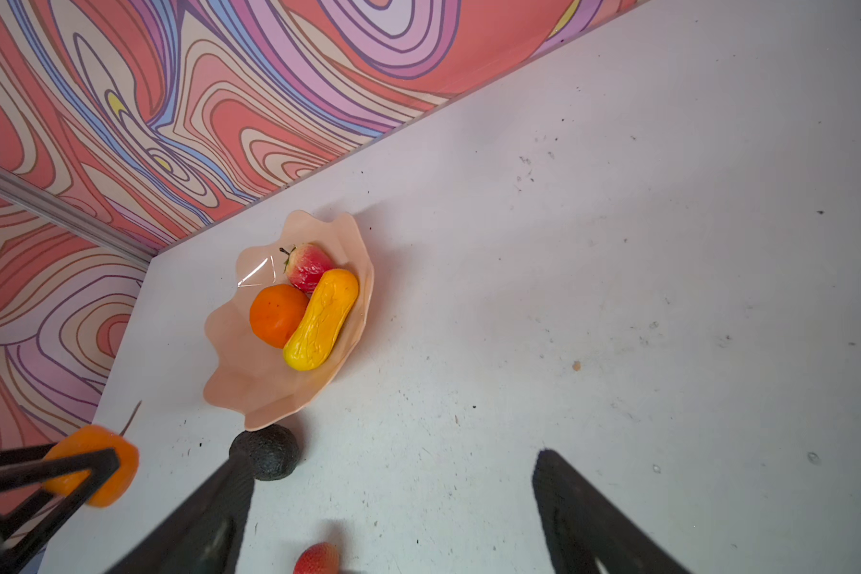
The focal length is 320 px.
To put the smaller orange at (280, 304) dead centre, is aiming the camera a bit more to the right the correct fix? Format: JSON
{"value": "no"}

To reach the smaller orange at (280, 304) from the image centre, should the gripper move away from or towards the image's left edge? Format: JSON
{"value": "towards"}

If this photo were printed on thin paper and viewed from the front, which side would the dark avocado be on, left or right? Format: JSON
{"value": "left"}

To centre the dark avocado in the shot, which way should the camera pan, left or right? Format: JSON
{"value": "left"}

